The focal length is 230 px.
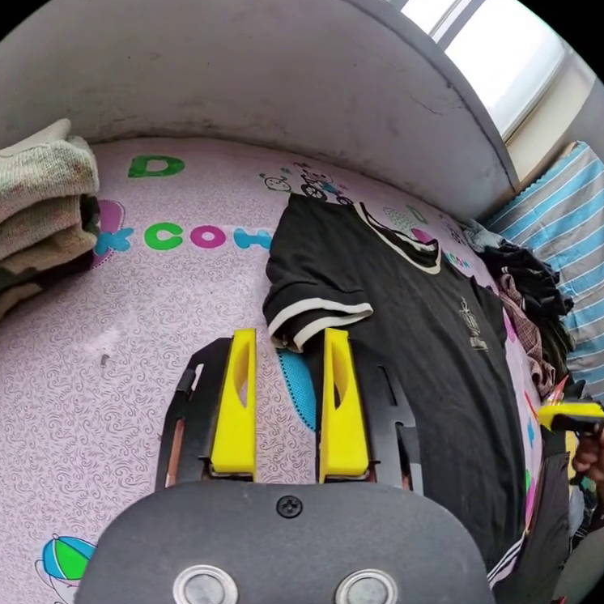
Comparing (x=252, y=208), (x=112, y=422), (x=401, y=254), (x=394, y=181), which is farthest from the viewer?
(x=394, y=181)

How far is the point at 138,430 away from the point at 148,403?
0.084 ft

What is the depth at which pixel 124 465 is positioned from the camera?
11.6 cm

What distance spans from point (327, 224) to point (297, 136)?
1.273ft

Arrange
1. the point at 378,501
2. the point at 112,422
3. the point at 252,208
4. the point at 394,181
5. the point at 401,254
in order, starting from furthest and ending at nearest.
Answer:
1. the point at 394,181
2. the point at 401,254
3. the point at 252,208
4. the point at 112,422
5. the point at 378,501

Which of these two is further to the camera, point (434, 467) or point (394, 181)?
point (394, 181)

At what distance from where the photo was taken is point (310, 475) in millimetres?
174

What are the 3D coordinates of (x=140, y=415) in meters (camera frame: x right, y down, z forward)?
(-0.137, 0.093, 0.146)

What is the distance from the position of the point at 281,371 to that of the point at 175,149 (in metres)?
0.52

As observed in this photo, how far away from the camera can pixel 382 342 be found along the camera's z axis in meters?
0.31

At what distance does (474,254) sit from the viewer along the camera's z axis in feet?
3.16

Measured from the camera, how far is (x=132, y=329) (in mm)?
183

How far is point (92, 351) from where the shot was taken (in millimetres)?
154

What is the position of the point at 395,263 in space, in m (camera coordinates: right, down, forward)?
(0.187, -0.080, 0.439)

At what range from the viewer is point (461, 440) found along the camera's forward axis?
26.7cm

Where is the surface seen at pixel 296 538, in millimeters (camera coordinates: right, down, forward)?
(0, 52, 33)

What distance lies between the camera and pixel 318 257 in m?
0.34

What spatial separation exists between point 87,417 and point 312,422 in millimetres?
216

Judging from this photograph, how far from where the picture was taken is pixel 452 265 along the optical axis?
0.61 meters

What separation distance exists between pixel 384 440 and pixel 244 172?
19.64 inches

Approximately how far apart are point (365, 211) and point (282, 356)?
1.379 feet

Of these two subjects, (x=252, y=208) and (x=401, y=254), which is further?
(x=401, y=254)
